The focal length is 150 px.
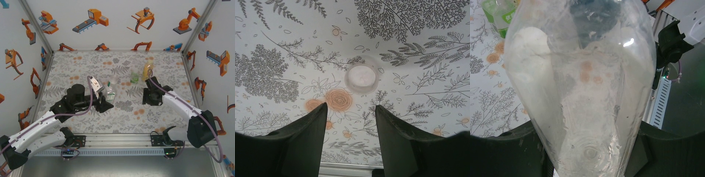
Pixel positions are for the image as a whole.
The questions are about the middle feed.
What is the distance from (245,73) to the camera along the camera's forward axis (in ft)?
0.688

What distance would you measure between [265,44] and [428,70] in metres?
0.205

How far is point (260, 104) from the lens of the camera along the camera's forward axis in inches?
9.31

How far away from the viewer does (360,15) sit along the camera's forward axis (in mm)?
153

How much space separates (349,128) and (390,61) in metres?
0.126

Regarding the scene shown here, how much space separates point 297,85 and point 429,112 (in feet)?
0.624

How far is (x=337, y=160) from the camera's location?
0.285 metres

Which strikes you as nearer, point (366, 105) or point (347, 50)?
point (347, 50)

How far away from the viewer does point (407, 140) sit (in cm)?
6.3

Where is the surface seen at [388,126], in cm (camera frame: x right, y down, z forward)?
(2.3, 2.5, 9.5)

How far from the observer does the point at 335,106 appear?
218mm

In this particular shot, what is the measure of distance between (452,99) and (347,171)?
0.787 feet

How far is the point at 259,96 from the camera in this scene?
0.228 m

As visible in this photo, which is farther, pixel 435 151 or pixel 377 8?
pixel 377 8

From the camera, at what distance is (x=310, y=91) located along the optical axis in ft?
0.691

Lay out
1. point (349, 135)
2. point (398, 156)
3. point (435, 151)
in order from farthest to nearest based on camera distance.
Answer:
point (349, 135) → point (398, 156) → point (435, 151)

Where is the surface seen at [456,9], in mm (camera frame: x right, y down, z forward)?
(101, -76, 140)
